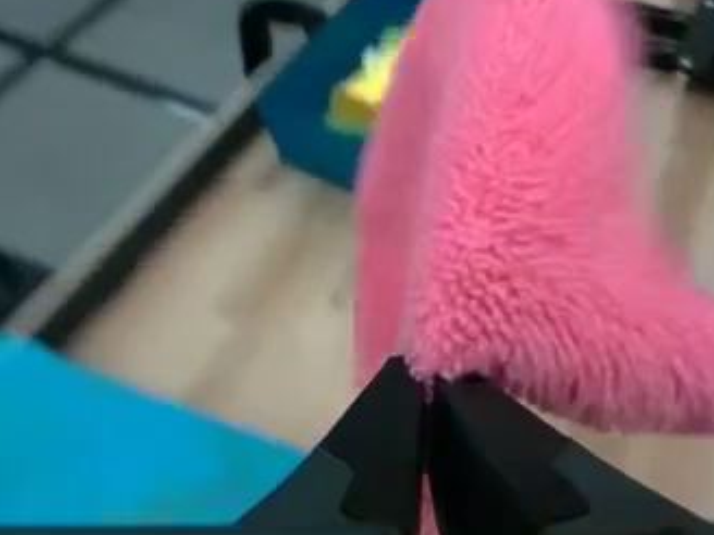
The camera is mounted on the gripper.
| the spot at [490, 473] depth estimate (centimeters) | 6.9 |
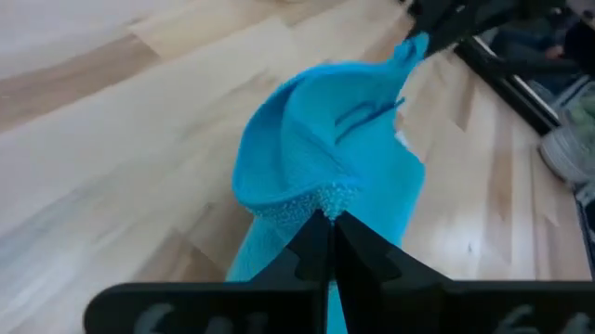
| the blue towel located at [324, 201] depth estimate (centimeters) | 10.7 |
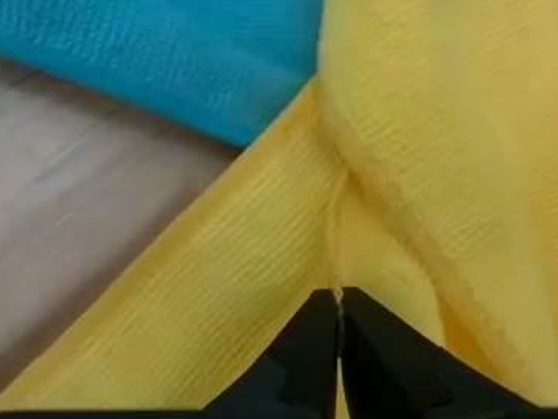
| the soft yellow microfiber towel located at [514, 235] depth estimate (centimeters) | 13.1 |
